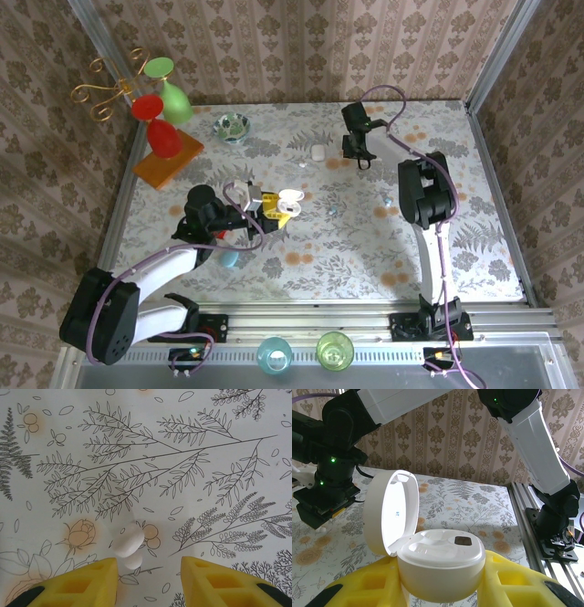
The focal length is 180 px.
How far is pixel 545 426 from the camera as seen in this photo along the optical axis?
0.303m

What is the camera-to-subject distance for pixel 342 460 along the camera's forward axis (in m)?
0.280

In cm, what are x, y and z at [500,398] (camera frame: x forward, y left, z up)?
(25.9, -8.9, 14.7)

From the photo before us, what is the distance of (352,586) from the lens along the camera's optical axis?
0.201 feet

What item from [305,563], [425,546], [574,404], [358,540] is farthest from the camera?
[574,404]

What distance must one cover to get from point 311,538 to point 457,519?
0.344 metres

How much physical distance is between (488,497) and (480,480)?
17.3cm

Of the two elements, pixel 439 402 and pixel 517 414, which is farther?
pixel 439 402

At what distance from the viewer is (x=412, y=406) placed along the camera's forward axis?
0.264 m

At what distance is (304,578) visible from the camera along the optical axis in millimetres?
302

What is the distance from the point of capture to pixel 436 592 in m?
0.067

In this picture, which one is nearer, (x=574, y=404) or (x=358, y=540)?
(x=358, y=540)

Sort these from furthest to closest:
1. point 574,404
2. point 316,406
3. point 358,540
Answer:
point 316,406, point 574,404, point 358,540

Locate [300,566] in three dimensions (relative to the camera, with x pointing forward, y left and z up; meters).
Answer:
(0.323, 0.255, -0.125)

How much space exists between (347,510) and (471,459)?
0.493 metres

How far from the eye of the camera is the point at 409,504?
13.6 cm

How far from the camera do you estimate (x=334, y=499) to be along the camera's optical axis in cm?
32.9

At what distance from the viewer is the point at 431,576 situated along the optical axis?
6.6 centimetres

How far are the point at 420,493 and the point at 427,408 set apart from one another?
33.8 centimetres

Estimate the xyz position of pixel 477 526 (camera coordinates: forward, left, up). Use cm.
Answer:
(46.2, -9.8, -7.3)

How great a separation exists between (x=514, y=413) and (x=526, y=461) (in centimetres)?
10.3

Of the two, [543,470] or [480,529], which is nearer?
[543,470]

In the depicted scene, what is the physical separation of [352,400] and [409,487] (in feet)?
0.635
